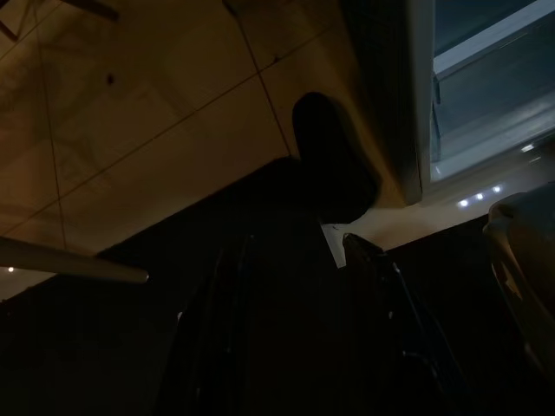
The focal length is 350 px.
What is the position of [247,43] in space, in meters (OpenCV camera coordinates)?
(-0.068, -0.338, 0.719)

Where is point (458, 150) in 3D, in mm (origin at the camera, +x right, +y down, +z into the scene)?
(215, -71, 427)

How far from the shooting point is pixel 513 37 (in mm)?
222

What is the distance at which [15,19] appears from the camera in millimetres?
1146

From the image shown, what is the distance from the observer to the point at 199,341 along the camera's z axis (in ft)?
0.225

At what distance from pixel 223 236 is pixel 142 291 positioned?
0.227 metres

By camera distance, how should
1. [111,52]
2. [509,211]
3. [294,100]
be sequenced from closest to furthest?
1. [509,211]
2. [294,100]
3. [111,52]

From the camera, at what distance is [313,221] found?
1.970 ft

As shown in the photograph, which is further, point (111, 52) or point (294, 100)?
point (111, 52)

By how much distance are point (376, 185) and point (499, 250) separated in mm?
342

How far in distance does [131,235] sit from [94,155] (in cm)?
25.3

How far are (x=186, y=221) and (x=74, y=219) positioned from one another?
1.186 feet

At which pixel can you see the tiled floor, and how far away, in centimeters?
(131,104), 85.7 centimeters

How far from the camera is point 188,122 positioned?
2.500ft

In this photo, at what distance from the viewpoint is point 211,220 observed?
691 millimetres

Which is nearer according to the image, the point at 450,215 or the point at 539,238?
the point at 539,238

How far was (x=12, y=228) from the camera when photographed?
0.972m

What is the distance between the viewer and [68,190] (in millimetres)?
904
